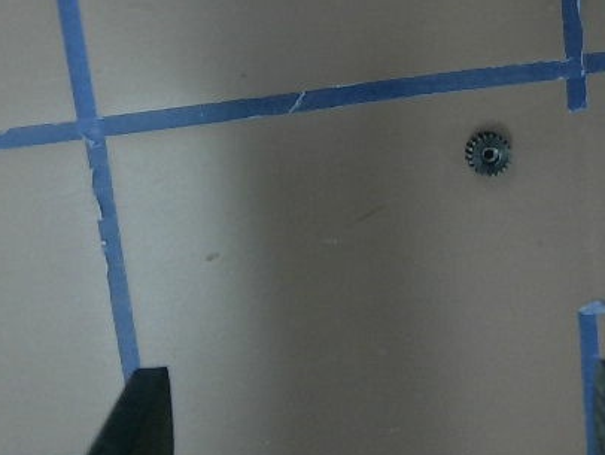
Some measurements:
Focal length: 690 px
Prompt: To line the hand up with the small gear near (489, 149), how far left or right, and how far up or down? A rough figure will do.
Response: 7 centimeters to the right and 3 centimeters up.

Prompt: By how much should the gripper move forward to bring its tips level with the small gear near (489, 149)? A rough figure will do.
Response: Something like 19 centimeters.

